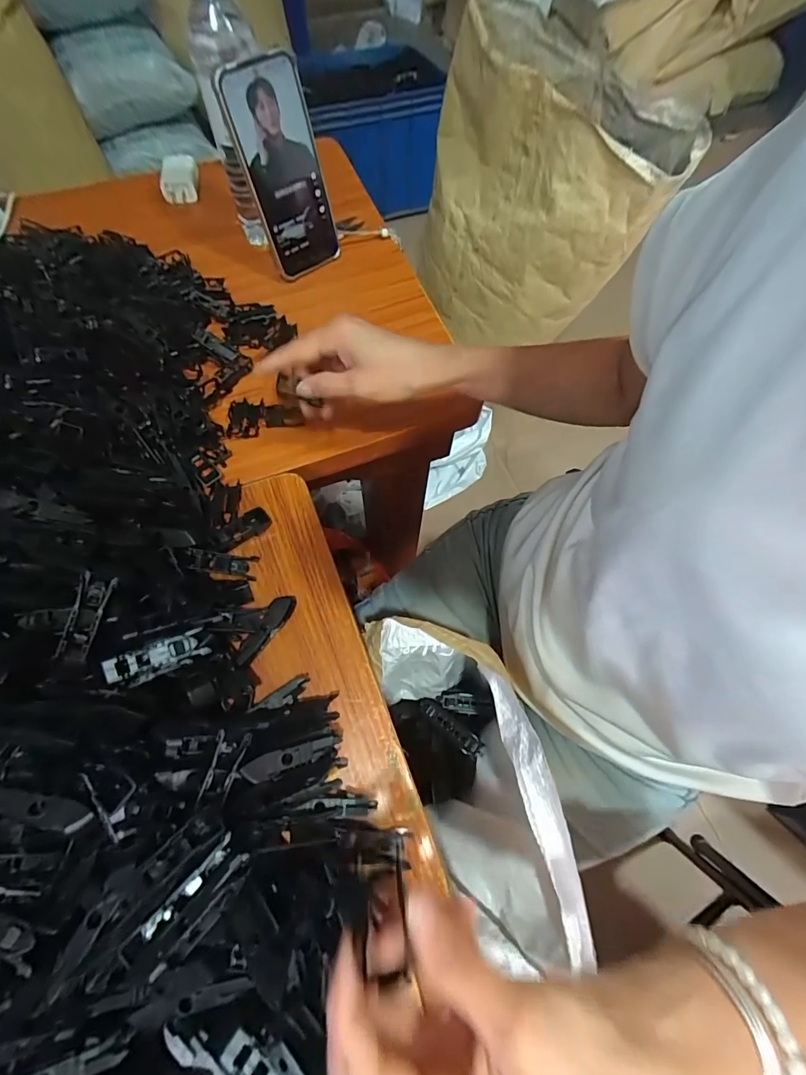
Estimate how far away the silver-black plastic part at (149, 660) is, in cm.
28.2
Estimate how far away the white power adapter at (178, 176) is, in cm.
54.8
